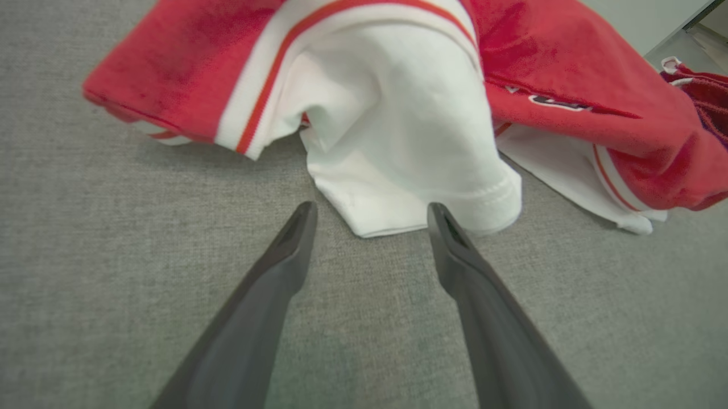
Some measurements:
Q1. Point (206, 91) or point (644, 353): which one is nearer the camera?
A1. point (206, 91)

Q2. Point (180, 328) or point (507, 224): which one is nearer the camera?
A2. point (180, 328)

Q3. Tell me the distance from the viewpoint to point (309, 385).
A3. about 3.5 inches

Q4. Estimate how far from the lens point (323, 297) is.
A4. about 4.0 inches

